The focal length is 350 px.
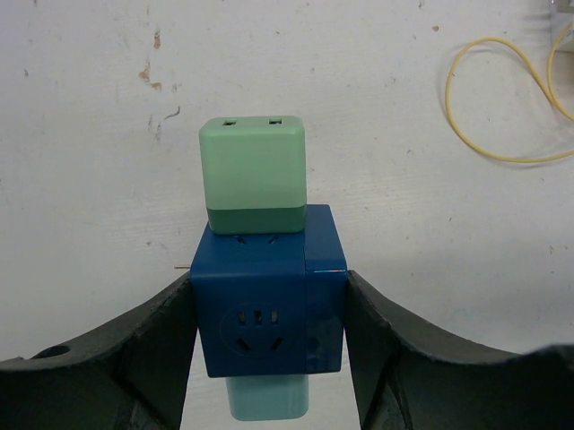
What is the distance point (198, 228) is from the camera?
283 millimetres

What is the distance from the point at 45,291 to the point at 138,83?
18.2 centimetres

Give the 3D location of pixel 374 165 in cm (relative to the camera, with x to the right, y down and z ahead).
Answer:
(7.1, -4.6, 30.6)

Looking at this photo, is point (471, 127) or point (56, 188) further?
point (471, 127)

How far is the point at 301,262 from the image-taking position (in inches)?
5.11

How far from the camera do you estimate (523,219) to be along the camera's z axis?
0.317m

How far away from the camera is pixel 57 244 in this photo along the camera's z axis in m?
0.270

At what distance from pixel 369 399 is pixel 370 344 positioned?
19mm

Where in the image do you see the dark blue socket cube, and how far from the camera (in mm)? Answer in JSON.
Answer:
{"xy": [261, 313], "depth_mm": 131}

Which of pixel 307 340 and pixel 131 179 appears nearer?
pixel 307 340

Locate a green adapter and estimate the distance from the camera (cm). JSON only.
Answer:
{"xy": [253, 171], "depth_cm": 13.3}

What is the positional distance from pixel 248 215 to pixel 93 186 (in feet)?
0.653

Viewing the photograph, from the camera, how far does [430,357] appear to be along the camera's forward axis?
0.060 meters

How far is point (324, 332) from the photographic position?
136 mm

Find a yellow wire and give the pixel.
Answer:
(448, 99)

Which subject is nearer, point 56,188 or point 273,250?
point 273,250

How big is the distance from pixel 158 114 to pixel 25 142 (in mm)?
105

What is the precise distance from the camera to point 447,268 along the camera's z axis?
303mm

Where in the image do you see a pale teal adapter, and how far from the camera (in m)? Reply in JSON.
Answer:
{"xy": [266, 399], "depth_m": 0.162}

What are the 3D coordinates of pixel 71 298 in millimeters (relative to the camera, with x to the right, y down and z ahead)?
(-171, 62, 267)

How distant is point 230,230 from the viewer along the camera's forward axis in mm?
143
